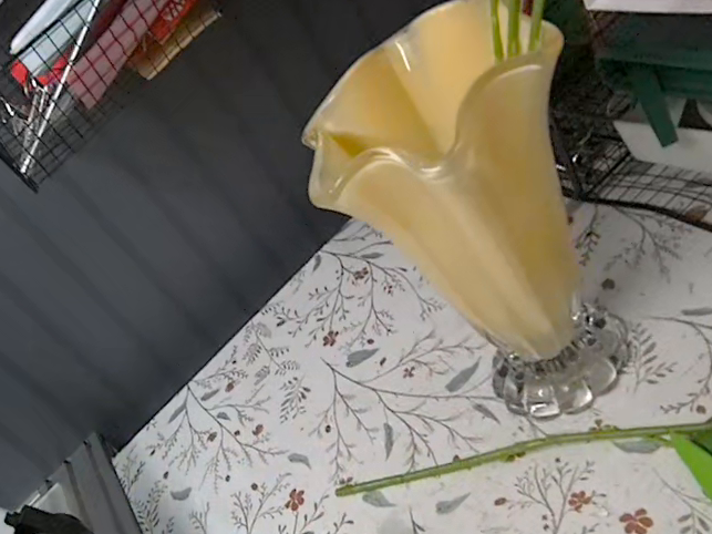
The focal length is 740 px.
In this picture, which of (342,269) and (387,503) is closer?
(387,503)

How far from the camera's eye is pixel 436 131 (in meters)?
0.47

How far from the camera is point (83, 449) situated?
794 millimetres

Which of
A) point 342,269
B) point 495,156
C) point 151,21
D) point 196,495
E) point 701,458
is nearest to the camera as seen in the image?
point 495,156

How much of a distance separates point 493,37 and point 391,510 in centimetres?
29.4

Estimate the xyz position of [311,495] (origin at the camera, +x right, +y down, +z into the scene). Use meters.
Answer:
(-0.037, 0.169, 0.570)

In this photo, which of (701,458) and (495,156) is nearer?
(495,156)

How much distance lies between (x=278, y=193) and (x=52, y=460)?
1.224 ft

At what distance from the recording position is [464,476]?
51.0cm

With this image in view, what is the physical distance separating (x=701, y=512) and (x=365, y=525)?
0.22 metres

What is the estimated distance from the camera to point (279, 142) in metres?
0.81

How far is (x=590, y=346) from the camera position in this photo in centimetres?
51.5

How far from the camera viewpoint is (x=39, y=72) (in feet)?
1.81

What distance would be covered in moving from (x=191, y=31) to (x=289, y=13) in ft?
0.64

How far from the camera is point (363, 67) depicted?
45.9 cm

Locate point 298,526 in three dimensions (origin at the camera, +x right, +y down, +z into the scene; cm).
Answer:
(-4.6, 18.8, 55.4)

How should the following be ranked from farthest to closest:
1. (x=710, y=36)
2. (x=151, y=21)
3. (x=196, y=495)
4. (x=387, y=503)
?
(x=196, y=495), (x=151, y=21), (x=387, y=503), (x=710, y=36)

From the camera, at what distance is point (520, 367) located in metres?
0.52

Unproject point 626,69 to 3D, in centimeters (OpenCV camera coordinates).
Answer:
(17.2, -11.5, 53.0)

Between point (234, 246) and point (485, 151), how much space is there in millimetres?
484

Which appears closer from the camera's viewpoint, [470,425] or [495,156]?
[495,156]

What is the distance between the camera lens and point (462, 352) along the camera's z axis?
23.32 inches

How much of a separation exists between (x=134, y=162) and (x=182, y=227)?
8.0 centimetres
